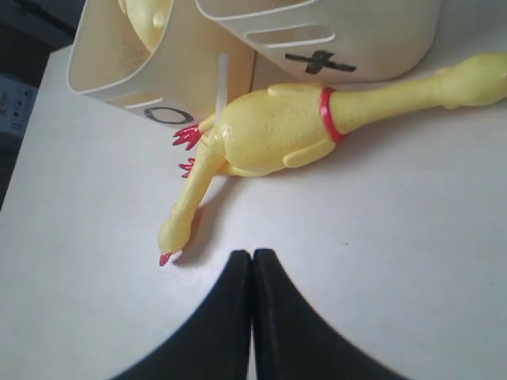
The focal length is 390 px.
Prompt: how much further forward from the fingertips to the chicken at 280,127
Use cm. Number only.
Response: 25

Prompt: lateral offset of the chicken at 280,127 from the gripper fingers in cm?
Response: 3 right

